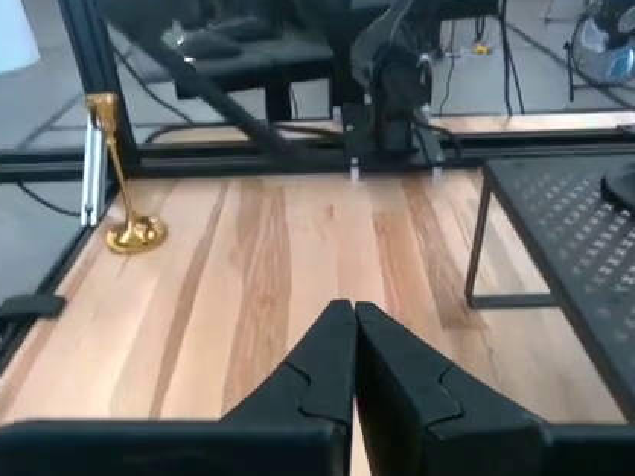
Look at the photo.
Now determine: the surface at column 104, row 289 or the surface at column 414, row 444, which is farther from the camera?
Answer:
The surface at column 104, row 289.
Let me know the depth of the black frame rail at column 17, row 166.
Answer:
Approx. 688mm.
